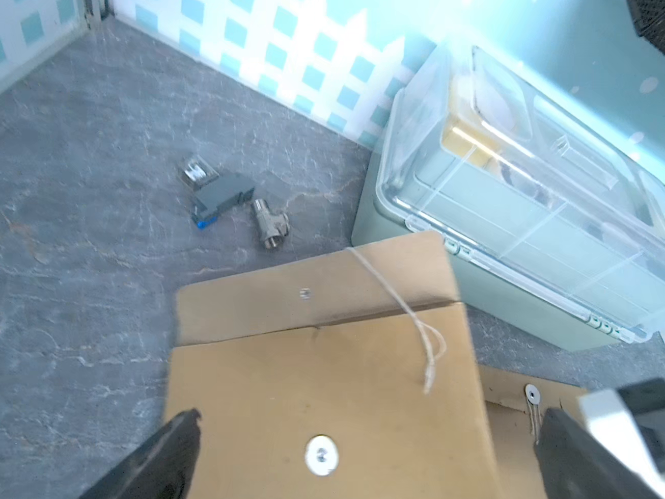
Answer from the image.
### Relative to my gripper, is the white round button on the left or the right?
left

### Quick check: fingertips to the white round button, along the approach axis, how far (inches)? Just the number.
3.2

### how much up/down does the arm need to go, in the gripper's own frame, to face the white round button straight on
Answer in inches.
5.3 down

